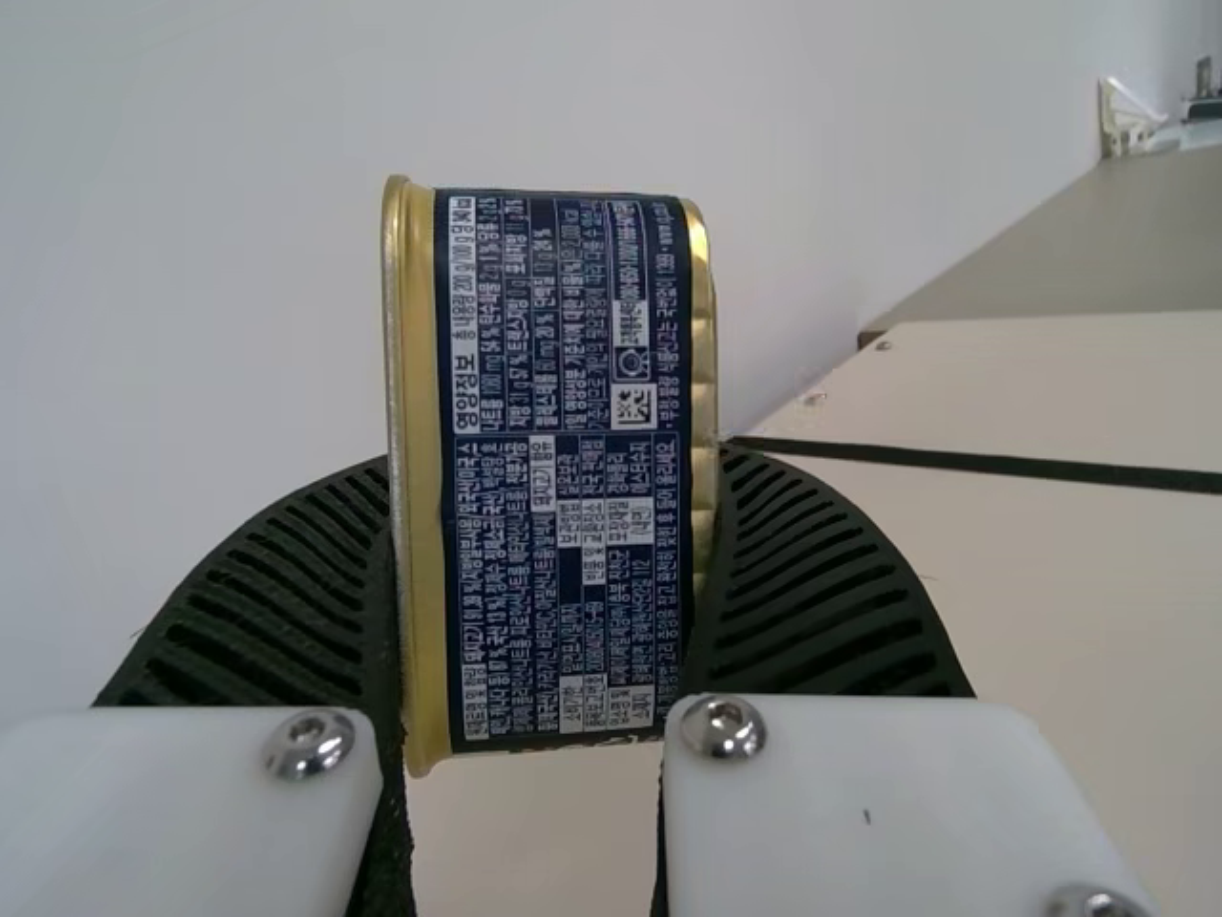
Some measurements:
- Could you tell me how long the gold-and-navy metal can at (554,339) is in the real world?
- Roughly 77 mm.
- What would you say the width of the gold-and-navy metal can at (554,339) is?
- About 45 mm.
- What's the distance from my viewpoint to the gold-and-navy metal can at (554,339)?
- 102 mm or so.
